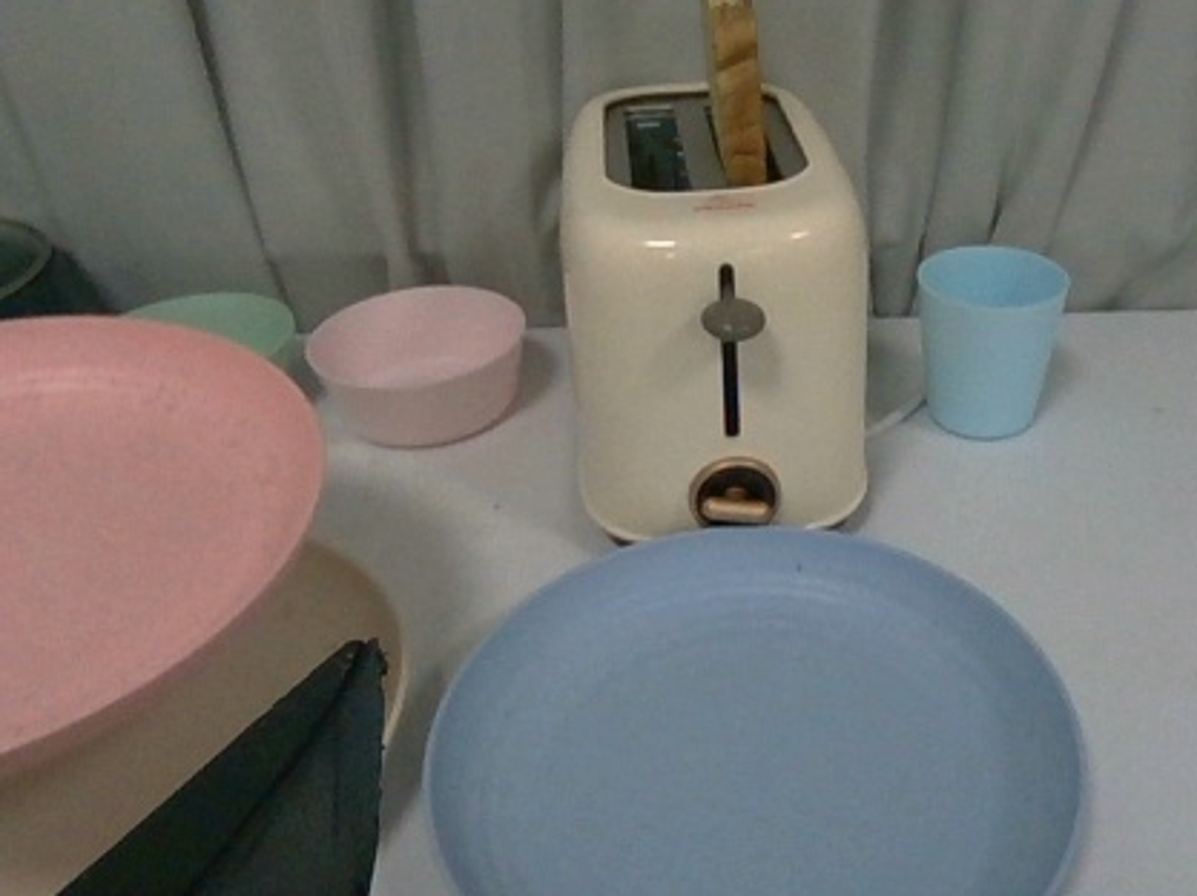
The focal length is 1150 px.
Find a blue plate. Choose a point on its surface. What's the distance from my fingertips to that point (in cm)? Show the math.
Where the fingertips would meet: pixel (802, 647), depth ≈ 10.0 cm
Blue plate: pixel (756, 779), depth ≈ 40.7 cm
Forward = object depth − fingertip depth = 40.7 − 10.0 = 30.7 cm
Right of the fingertips ≈ 0.8 cm
Down from the fingertips ≈ 11.6 cm
Straight-line distance = √(forward² + right² + down²) = √(30.7² + 0.8² + 11.6²) = 32.8 cm
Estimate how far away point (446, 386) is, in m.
0.589
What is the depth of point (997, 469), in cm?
58.3
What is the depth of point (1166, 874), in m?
0.375
